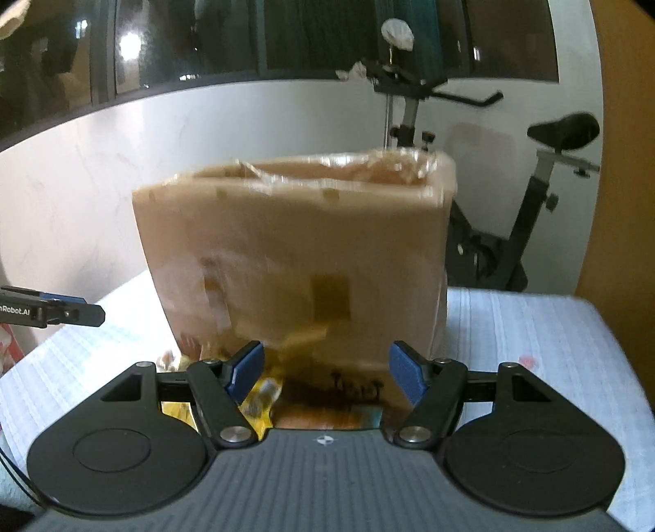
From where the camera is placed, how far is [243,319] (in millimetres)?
258

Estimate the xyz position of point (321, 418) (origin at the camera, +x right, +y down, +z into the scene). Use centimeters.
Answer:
(-0.5, 12.4, 23.6)

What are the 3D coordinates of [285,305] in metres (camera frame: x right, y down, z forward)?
(-0.032, 0.027, 0.234)

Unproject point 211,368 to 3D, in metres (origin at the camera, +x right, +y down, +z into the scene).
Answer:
(-0.038, 0.033, 0.093)

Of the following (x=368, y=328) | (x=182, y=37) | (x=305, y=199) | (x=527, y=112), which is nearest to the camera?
(x=305, y=199)

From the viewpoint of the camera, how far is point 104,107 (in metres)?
0.802

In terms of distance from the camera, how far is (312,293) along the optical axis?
0.218m

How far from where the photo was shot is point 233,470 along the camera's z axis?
4.4 centimetres

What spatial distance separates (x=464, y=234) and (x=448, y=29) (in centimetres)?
118.0

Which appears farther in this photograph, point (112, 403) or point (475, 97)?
point (475, 97)

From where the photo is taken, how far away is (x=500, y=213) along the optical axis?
109.7 cm

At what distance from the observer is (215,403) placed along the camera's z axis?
6.8 centimetres

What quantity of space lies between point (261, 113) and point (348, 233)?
1175 millimetres

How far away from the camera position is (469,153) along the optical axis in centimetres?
113.8

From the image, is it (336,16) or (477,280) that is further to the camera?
(336,16)

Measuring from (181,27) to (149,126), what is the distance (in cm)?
53.5

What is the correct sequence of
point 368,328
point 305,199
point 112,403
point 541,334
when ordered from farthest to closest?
point 541,334
point 368,328
point 305,199
point 112,403

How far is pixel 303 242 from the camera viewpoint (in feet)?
0.660

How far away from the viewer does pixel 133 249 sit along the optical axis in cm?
103.3

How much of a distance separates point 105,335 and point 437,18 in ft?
6.207

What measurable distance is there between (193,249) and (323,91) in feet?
4.205

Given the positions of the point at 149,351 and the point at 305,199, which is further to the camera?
the point at 149,351

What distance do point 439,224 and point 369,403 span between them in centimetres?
17.3
